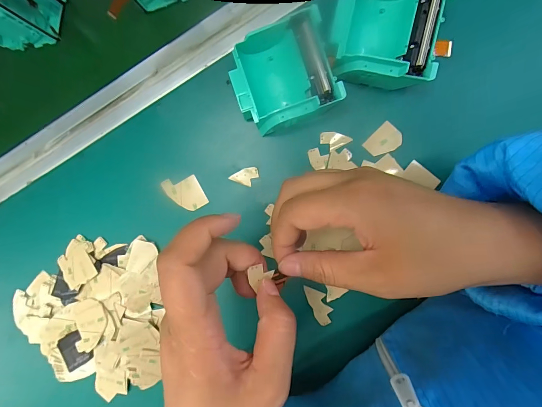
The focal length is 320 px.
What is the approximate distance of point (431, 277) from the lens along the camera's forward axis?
160 millimetres

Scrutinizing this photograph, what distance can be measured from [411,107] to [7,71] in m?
0.39

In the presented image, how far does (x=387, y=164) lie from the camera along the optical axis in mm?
270

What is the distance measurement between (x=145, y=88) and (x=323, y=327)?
0.27m

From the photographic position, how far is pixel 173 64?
28.8cm

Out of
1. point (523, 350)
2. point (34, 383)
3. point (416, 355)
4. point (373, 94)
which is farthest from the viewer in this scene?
point (34, 383)

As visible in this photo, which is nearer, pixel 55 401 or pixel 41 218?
pixel 41 218

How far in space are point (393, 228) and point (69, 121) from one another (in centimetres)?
30.6

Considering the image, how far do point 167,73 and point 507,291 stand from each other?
1.000 ft

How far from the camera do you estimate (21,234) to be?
1.057ft

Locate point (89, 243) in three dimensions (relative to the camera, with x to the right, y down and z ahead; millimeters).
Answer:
(-173, 38, 304)

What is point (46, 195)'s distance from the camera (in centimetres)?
31.5

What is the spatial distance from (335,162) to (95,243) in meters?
0.24

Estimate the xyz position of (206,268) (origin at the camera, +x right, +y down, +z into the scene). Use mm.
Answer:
(-35, 35, 173)

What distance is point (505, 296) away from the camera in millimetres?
179

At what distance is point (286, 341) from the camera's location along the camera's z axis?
0.570 feet

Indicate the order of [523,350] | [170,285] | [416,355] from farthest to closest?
[416,355]
[523,350]
[170,285]

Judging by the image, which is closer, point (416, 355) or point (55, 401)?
point (416, 355)

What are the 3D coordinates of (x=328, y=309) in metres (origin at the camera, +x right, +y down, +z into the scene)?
(0.052, 0.095, 0.286)

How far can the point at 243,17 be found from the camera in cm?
27.9

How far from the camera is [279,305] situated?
0.18 m

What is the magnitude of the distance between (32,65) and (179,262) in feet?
0.99

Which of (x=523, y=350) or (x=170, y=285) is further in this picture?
(x=523, y=350)
